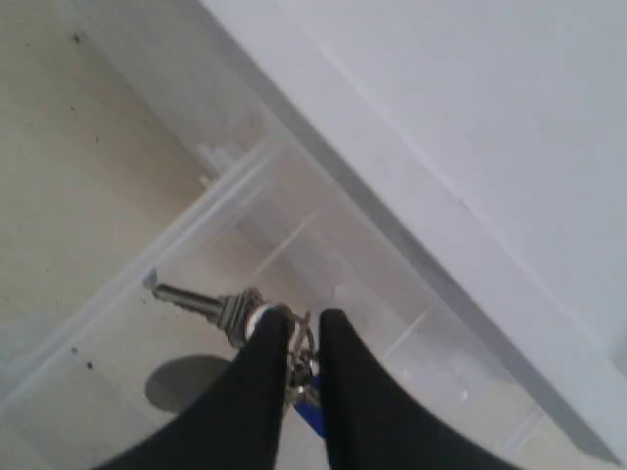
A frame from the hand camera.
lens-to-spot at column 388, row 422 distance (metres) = 0.07
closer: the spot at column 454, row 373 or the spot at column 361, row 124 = spot at column 361, row 124
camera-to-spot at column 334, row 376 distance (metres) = 0.09
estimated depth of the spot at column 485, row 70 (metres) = 0.17
